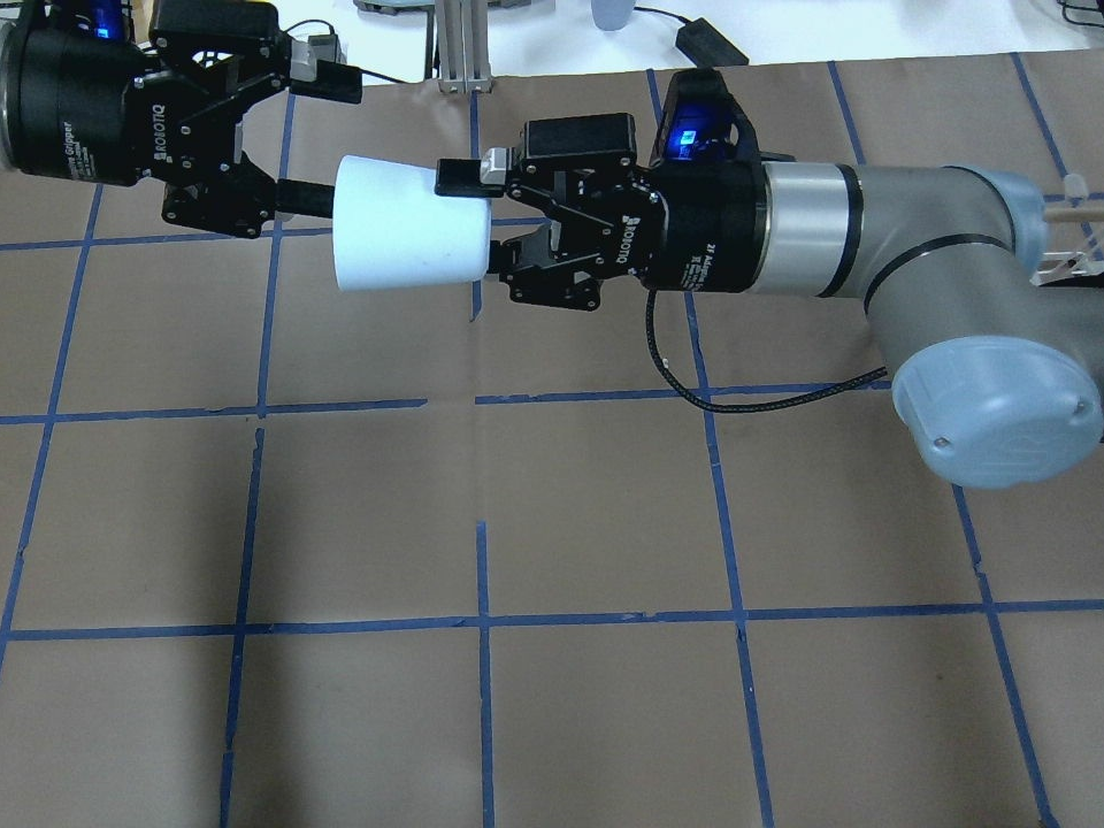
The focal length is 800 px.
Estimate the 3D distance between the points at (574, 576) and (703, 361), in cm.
28.3
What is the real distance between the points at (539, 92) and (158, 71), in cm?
74.4
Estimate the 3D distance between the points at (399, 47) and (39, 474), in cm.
80.0
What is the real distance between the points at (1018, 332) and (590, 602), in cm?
49.6
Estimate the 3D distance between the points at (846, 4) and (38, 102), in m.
1.226
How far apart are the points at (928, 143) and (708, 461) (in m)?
0.522
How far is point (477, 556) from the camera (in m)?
0.813
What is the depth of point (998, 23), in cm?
116.3
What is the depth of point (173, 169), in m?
0.457
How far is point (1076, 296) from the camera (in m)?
0.378
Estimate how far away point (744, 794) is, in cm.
71.3
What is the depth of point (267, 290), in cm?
95.7
